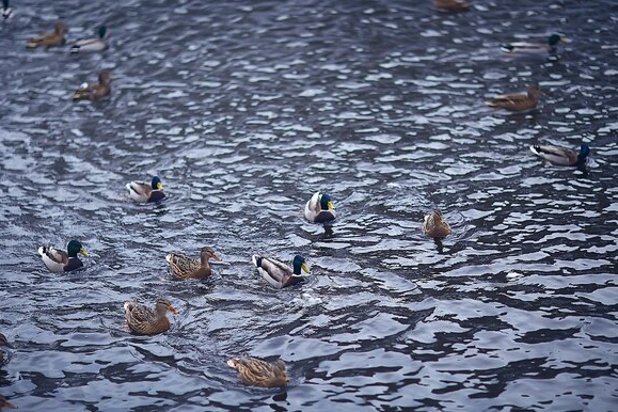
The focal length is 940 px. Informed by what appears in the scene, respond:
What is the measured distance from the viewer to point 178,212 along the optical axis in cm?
2321

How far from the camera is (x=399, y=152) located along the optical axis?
2514 cm

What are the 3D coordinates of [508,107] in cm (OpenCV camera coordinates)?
(565, -279, 2668)

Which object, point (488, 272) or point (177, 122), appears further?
point (177, 122)

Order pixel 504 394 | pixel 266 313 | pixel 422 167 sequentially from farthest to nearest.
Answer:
pixel 422 167 → pixel 266 313 → pixel 504 394

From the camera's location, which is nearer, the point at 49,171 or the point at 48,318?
the point at 48,318

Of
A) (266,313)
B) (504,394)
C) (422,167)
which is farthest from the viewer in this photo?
(422,167)

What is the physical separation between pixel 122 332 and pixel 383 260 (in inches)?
228

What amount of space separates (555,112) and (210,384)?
47.3ft

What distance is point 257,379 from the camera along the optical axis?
646 inches

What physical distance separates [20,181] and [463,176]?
38.2ft

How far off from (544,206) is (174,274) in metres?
8.81

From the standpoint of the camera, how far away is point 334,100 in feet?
92.1

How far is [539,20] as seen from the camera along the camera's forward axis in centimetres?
3199

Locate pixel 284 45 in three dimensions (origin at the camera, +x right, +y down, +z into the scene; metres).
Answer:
(-0.82, -5.38, 31.61)

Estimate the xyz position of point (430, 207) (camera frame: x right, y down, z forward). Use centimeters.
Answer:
(291, 4, 2257)

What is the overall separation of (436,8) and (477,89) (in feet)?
20.2

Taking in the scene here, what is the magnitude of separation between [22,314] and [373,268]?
7.35 metres

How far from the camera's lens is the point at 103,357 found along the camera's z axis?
17803mm

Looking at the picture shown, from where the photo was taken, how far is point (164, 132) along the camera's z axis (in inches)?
1069

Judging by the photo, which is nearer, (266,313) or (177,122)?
(266,313)

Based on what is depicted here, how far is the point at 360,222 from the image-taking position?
22309 millimetres

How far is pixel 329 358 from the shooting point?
1738 centimetres
